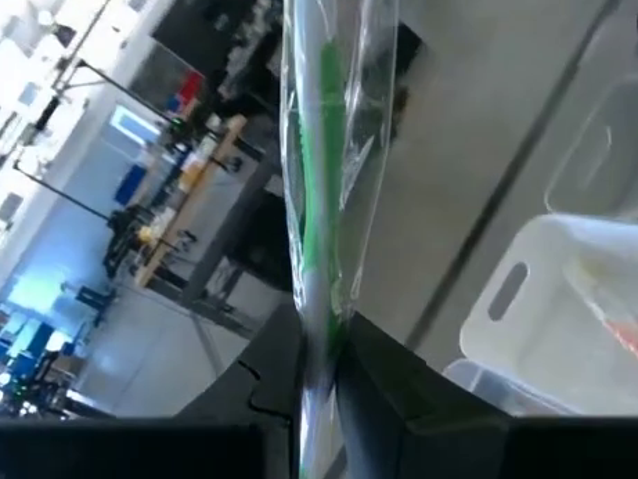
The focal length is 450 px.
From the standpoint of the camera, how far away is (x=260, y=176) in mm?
2971

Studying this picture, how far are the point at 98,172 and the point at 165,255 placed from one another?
42.73 inches

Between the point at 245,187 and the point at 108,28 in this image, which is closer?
the point at 245,187

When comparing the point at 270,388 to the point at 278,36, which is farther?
the point at 278,36

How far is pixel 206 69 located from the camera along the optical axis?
2.80 metres

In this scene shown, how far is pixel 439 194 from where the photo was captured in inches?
86.46

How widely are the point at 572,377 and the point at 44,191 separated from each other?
3.92 m

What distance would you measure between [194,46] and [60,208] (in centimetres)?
179.7

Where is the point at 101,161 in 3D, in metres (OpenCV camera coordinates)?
(-1.727, -0.622, 3.406)

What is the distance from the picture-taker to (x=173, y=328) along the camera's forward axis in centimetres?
402.4

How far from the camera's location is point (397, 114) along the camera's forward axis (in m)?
3.01

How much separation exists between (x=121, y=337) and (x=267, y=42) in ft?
9.06

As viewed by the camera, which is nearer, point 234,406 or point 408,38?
point 234,406

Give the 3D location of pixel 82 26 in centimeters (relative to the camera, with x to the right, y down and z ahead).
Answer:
(-183.2, -164.7, 330.3)

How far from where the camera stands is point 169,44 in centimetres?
267.6

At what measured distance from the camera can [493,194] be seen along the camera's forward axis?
190.4 centimetres

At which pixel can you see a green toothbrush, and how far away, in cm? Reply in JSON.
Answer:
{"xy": [316, 201], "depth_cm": 9.4}

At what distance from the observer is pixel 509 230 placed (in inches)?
68.25
